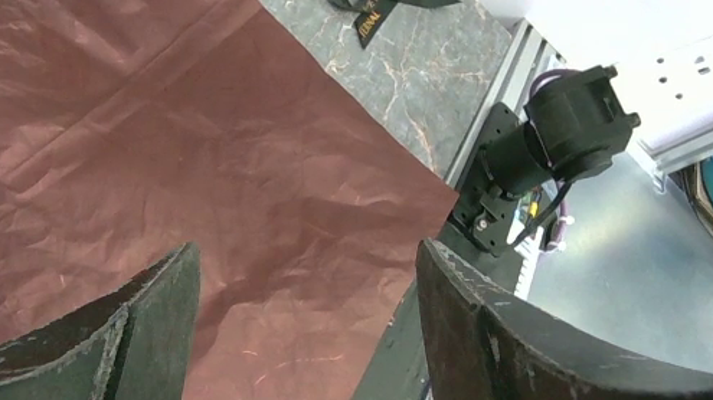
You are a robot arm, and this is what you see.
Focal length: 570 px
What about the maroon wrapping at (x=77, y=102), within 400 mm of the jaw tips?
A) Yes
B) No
A) Yes
